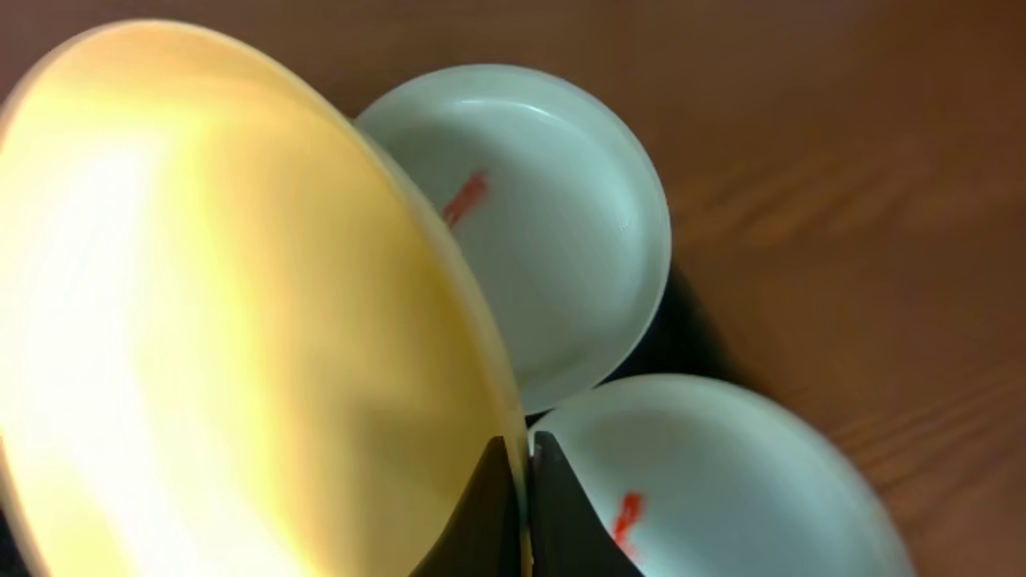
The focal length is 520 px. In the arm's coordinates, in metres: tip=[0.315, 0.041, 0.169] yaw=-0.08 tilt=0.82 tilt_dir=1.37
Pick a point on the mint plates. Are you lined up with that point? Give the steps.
Mint plates: pixel (545, 226)
Spot straight below the gripper: (463, 487)
Error right in the picture ≈ 0.040 m
Error up in the picture ≈ 0.138 m
Picture right, in the arm's axes = (cos(yaw), sin(yaw)) = (cos(-0.08), sin(-0.08)) = (0.997, -0.080)
Picture up, in the arm's axes = (-sin(yaw), cos(yaw)) = (0.080, 0.997)
Move = error right * picture right + error up * picture up = 0.040 * (0.997, -0.080) + 0.138 * (0.080, 0.997) = (0.051, 0.134) m
New position = tip + move = (0.315, 0.041) + (0.051, 0.134) = (0.366, 0.175) m
Length of the move = sqrt(0.051^2 + 0.134^2) = 0.143 m
Lined up (within 0.02 m)? 0.143 >= 0.02, so no
